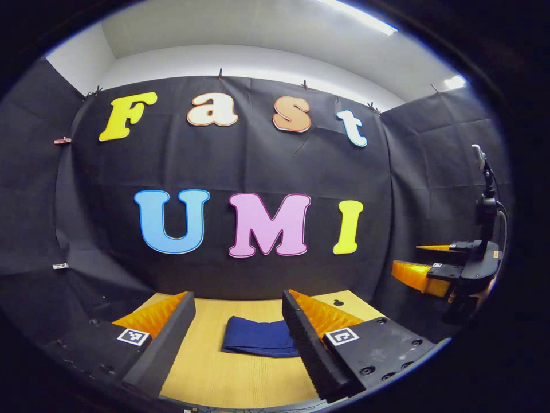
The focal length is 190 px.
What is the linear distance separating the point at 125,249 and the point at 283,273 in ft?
2.767

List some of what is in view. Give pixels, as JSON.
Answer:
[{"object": "worktop", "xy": [217, 373]}]

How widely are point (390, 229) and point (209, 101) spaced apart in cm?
135.4

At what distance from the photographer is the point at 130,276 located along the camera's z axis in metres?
0.693

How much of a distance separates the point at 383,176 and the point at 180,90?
4.367ft

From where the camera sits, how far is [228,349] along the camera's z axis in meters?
0.407

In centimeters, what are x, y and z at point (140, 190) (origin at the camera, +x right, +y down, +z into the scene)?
(-64.2, -9.6, 71.0)

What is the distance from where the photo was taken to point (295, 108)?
2.912 ft

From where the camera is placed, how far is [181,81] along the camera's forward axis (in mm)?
743

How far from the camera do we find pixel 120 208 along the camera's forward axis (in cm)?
68.2

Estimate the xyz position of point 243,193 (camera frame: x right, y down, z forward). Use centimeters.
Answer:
(-14.3, -6.7, 81.7)

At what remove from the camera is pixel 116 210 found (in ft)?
2.224

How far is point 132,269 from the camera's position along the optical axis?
2.290 ft

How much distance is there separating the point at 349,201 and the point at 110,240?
1.315 meters

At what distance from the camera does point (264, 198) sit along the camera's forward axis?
83.7cm
